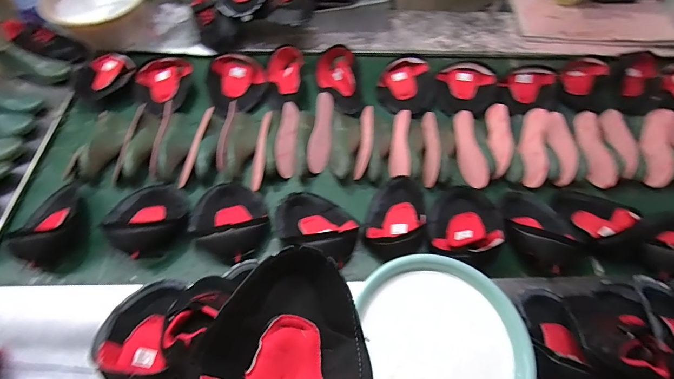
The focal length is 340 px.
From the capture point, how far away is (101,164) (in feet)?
2.846

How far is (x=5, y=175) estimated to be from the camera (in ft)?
2.639

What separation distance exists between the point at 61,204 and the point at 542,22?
1580mm

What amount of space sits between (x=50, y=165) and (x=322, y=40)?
34.03 inches

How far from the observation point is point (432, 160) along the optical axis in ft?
2.866

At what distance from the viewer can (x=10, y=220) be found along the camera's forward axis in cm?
77.2

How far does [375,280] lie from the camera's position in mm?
633

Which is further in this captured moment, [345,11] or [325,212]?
[345,11]

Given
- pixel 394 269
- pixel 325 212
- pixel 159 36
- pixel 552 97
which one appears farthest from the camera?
pixel 159 36

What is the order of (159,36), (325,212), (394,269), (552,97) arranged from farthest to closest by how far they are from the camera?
(159,36) → (552,97) → (325,212) → (394,269)

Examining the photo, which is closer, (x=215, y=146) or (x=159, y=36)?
(x=215, y=146)

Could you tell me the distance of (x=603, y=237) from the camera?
759mm

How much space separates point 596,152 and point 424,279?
62.8 cm

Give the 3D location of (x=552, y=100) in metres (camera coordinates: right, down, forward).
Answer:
(0.631, -0.261, 0.995)

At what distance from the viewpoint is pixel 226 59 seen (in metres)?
1.028

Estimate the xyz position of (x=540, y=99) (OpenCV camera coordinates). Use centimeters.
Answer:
(61.1, -27.0, 101.6)

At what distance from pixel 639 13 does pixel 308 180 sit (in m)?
1.267

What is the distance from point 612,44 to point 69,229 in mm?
1627

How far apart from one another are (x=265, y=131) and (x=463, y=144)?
20.87 inches

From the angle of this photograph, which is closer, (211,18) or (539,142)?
(539,142)

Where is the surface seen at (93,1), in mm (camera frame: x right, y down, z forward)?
(-799, -617, 1113)

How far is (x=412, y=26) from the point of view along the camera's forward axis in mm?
1199

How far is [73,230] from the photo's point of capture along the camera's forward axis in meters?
0.748
